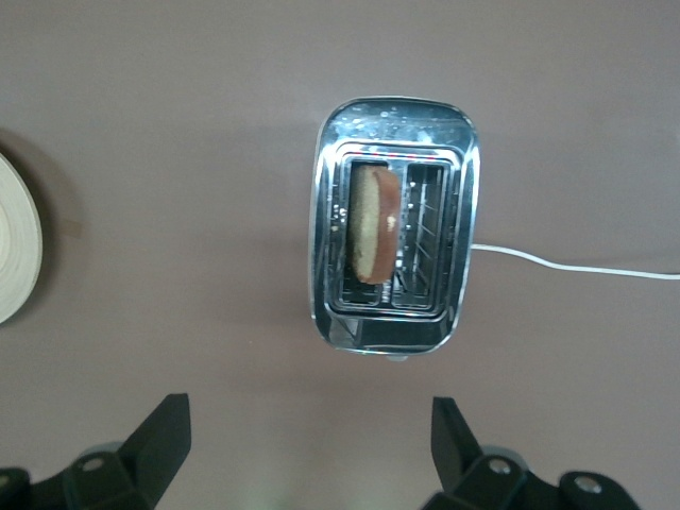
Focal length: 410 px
Question: How much is the distance from the point at column 589, row 239 to the bread seen at column 376, row 223, in cm? Round it. Spell it out.
Answer: thirty-nine centimetres

Question: Depth estimate for the bread seen at column 376, row 223, please. (in cm) Round it. Spell it out.
Answer: thirty-four centimetres

Question: Depth to the point at column 589, row 239, please. (in cm) Round it. Spell it out.
Answer: fifty-seven centimetres

Question: Quick one: depth of the point at column 661, row 143, in cm? Round it. Spell it out.
Answer: fifty-four centimetres

